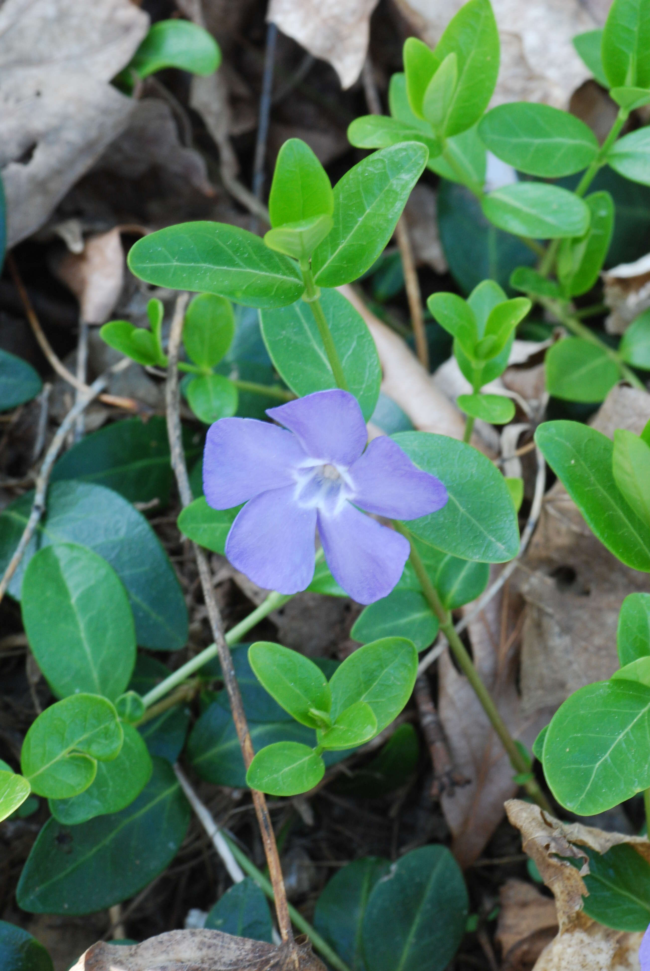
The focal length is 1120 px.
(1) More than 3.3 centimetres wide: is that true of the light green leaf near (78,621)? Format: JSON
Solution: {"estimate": false}
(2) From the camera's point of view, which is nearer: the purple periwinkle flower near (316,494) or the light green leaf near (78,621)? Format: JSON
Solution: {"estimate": "purple periwinkle flower"}
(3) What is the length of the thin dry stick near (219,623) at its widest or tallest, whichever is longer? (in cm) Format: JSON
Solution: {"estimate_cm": 9.0}
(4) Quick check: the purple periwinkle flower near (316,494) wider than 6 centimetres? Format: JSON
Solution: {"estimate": false}
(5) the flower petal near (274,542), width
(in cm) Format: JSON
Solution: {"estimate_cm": 1.1}
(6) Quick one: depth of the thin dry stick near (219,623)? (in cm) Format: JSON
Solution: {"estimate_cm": 15.0}
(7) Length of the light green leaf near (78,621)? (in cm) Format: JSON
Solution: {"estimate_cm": 2.2}
